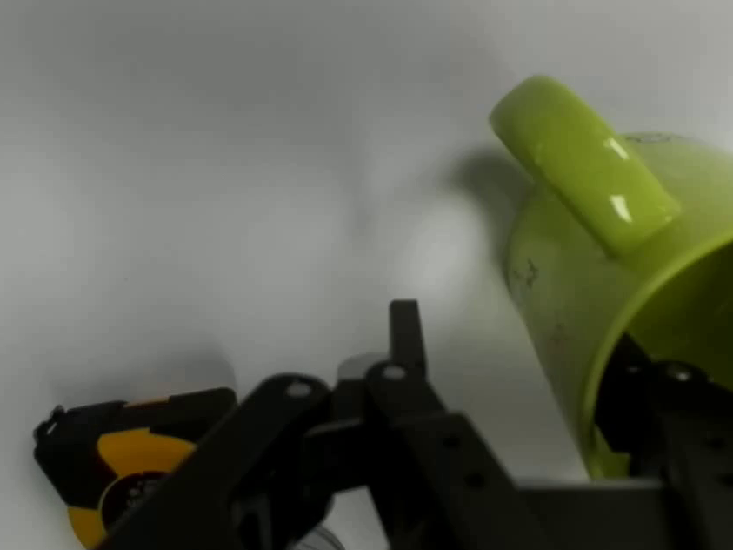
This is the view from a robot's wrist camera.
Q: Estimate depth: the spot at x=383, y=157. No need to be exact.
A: Estimated at 21 centimeters.
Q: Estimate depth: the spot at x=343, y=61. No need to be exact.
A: Estimated at 20 centimeters.
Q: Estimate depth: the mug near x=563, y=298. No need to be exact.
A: Estimated at 15 centimeters.
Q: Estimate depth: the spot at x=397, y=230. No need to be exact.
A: Estimated at 22 centimeters.
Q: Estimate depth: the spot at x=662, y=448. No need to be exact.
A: Estimated at 10 centimeters.
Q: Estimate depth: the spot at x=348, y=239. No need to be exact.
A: Estimated at 22 centimeters.
